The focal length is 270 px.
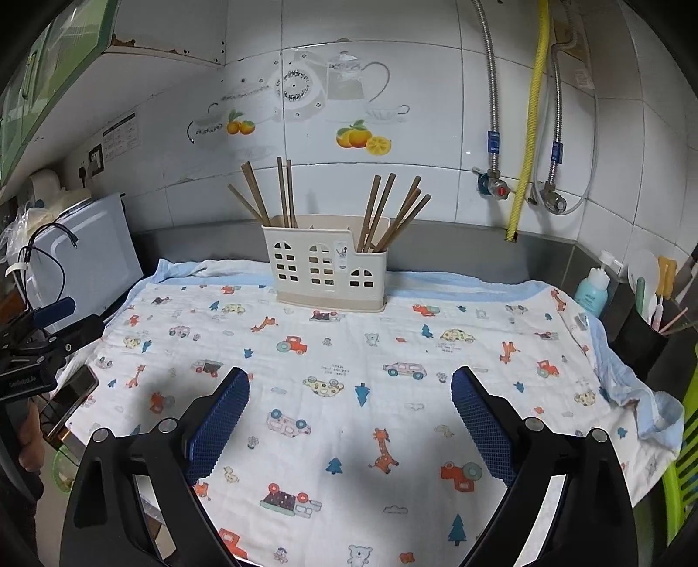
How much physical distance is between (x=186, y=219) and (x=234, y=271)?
203 mm

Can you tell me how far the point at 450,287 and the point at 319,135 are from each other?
1.260 feet

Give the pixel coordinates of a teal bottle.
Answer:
[593, 287]

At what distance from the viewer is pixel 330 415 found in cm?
28.4

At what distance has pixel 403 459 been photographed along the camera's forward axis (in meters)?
0.235

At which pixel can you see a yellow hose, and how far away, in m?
[532, 117], 0.302 m

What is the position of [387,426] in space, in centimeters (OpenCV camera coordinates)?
(4.3, 14.3, 27.0)

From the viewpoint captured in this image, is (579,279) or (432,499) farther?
(579,279)

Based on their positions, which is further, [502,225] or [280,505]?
[502,225]

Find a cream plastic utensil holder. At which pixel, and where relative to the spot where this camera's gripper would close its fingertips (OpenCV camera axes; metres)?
(327, 265), offset (-0.032, -0.083, 0.277)

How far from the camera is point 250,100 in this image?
1.291ft

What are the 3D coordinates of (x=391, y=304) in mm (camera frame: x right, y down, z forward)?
(74, 13, 461)

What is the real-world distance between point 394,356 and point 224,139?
52.1 cm

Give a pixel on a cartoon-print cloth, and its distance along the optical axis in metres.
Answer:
(349, 371), 0.338 metres

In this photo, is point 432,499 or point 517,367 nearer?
point 432,499

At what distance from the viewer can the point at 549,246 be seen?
453 mm

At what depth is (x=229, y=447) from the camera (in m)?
0.243

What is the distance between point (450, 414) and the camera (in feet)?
0.904

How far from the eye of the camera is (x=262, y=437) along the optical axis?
25.7 cm

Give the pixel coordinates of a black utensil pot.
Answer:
(641,336)

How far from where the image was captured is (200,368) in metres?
0.338

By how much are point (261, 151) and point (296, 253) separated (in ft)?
0.799

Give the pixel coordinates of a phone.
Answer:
(72,399)
